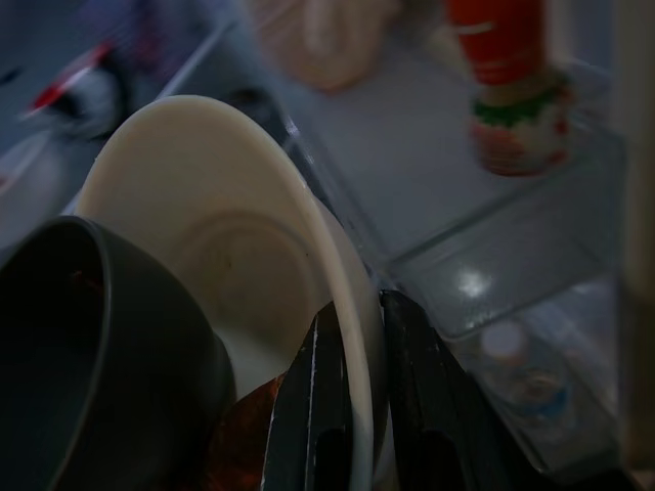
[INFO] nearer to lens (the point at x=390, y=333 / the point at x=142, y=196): point at x=390, y=333
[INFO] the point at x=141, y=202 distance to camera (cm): 14
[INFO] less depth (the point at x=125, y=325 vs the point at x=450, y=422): point at x=450, y=422
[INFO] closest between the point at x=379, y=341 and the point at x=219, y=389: point at x=379, y=341
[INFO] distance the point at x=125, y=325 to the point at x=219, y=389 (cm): 4
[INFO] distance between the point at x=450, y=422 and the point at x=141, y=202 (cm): 12
